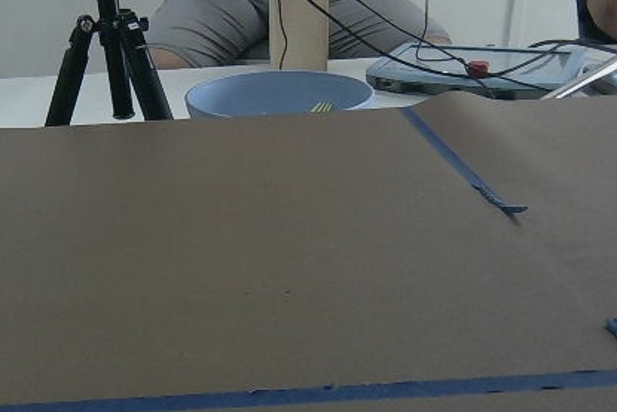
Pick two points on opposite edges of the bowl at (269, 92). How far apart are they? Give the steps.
True size ~ 19.6 cm
Opposite edges: (186, 98), (369, 85)
Size in the image = sqrt((369 - 186)**2 + (98 - 85)**2) = 183 px
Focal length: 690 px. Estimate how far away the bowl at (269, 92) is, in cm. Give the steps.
Depth = focal length * true size / size in the image = 690 * 19.6 / 183 = 73.9 cm
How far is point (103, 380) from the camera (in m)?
0.301
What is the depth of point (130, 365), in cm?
31.0
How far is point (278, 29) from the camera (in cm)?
116.6
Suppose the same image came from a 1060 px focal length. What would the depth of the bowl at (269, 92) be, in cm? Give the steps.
Depth = focal length * true size / size in the image = 1060 * 19.6 / 183 = 113.5 cm
